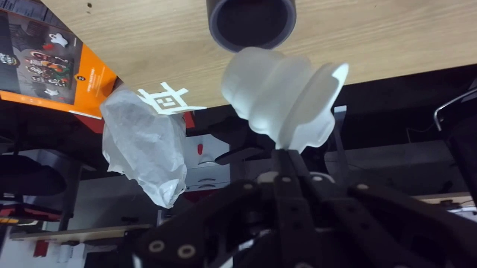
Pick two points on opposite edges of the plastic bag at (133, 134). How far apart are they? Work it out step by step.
Real size ≈ 26.6 cm
Endpoints: (101, 112), (186, 171)
Size in pixels = √((186 - 101)² + (171 - 112)²) = 103 px
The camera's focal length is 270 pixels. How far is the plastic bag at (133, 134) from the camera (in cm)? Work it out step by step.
Distance = focal length · real size / size in pixels = 270 · 26.6 / 103 = 69.7 cm
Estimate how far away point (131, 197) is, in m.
2.925
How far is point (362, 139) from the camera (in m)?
2.741
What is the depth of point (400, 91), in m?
2.075
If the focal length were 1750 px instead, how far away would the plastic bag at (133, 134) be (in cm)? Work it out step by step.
Distance = focal length · real size / size in pixels = 1750 · 26.6 / 103 = 451.9 cm
